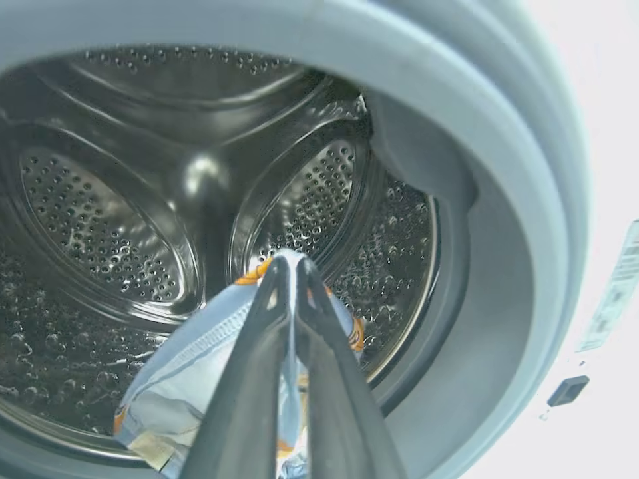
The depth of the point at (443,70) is 2.8 inches.
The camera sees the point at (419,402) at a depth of 8.4 inches.
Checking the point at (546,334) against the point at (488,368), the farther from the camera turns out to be the point at (488,368).
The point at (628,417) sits 7.1 inches from the camera.
